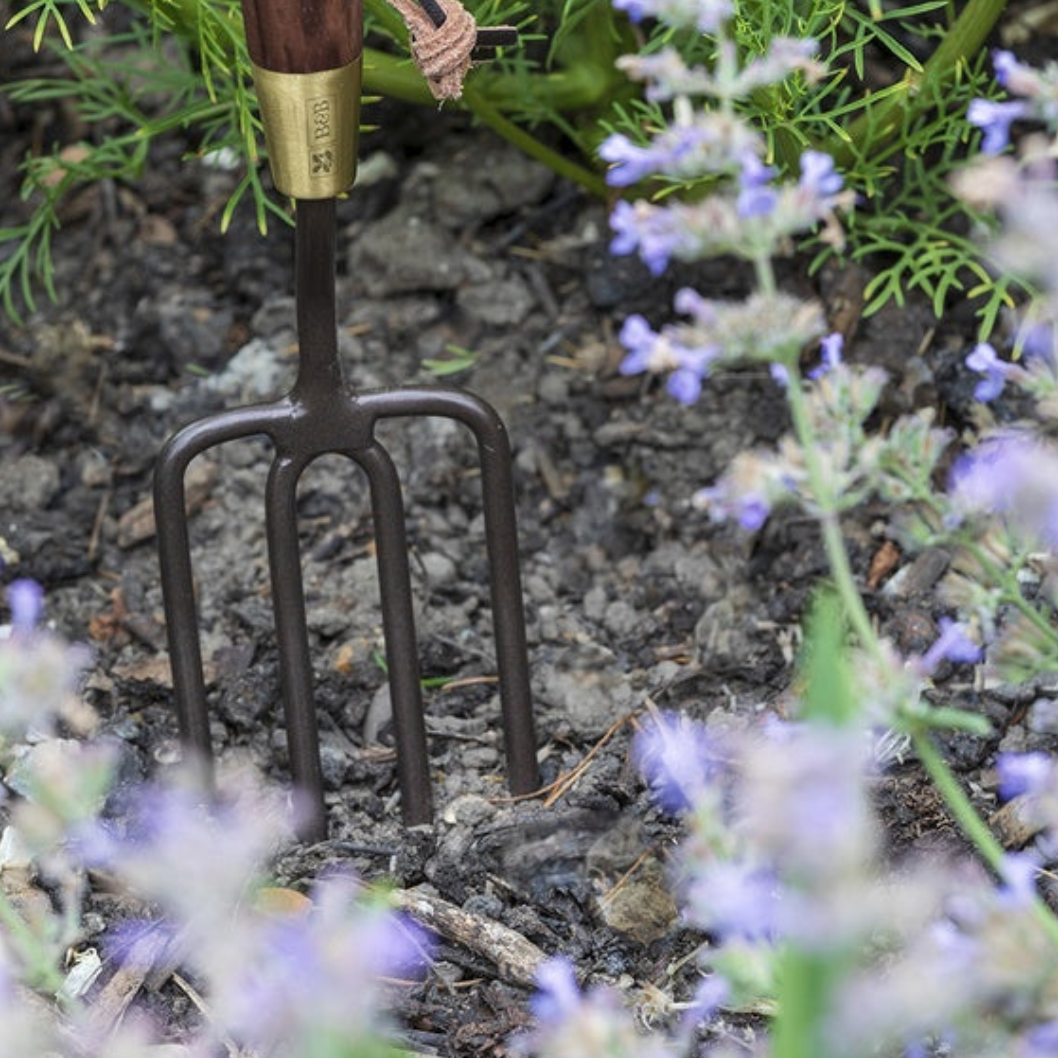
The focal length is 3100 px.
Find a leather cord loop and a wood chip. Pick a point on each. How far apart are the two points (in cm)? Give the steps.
Leather cord loop: pixel (426, 6), depth ≈ 70.7 cm
Wood chip: pixel (476, 935), depth ≈ 69.7 cm
Gap in the image plane ≈ 21.0 cm
Depth gap = 70.7 − 69.7 = 1.0 cm
Distance = √(gap in the image plane² + depth gap²) = √(21.0² + 1.0²) = 21.0 cm
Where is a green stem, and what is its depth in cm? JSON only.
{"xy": [867, 627], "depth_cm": 51.6}
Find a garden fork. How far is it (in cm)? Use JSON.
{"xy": [320, 123], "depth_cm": 69.8}
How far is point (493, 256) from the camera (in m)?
0.915
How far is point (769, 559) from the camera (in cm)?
80.4
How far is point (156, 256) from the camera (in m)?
0.929
